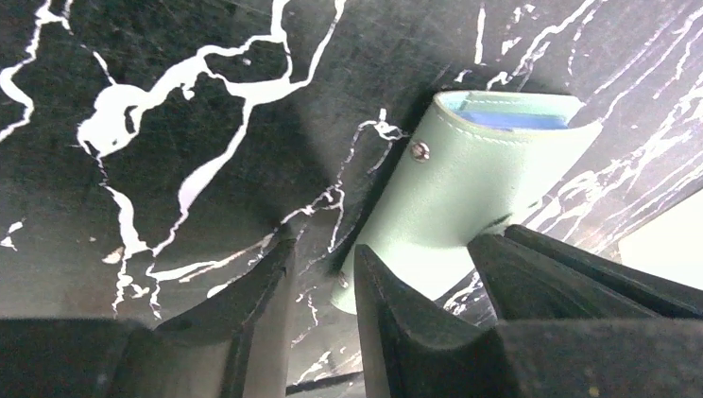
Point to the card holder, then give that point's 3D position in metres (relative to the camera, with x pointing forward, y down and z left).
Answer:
(466,187), at (0.137, -0.004, -0.038)

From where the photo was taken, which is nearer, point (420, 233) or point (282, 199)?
point (282, 199)

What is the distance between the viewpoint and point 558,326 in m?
0.035

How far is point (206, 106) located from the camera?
0.312 ft

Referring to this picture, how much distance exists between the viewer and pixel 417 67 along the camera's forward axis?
0.114 metres

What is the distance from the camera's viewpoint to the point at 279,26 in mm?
88

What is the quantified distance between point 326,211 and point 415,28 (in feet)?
0.223

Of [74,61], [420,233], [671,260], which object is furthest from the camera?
[671,260]

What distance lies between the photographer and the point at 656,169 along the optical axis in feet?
0.830

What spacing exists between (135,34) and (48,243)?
6.5cm

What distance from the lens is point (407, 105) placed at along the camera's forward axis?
12.3 cm

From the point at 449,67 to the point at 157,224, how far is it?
0.096m

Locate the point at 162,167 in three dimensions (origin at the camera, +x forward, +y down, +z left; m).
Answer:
(0.102, -0.008, 0.048)

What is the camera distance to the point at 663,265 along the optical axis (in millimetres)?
340

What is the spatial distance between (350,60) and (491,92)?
0.055 metres

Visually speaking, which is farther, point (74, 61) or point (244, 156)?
point (244, 156)

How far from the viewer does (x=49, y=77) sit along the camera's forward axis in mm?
76

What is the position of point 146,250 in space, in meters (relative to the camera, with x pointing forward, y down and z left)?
(0.122, 0.016, 0.063)
